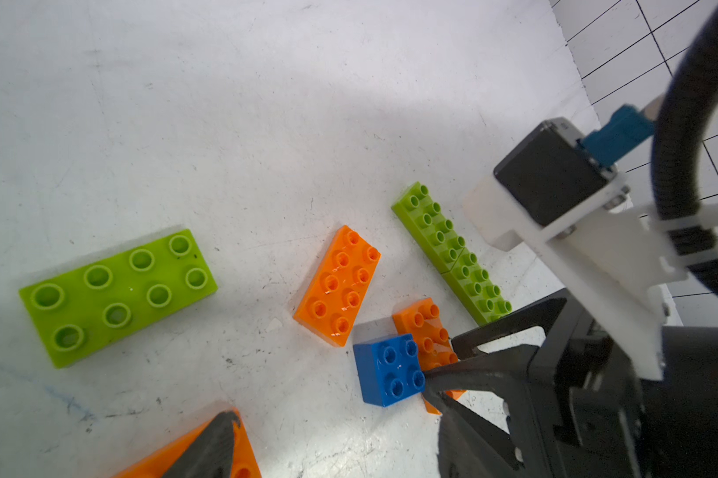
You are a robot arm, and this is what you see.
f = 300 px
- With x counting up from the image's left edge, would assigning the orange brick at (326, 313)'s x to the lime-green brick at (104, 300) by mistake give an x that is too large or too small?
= too large
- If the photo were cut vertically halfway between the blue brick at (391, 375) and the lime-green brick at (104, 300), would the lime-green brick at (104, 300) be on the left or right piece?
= left
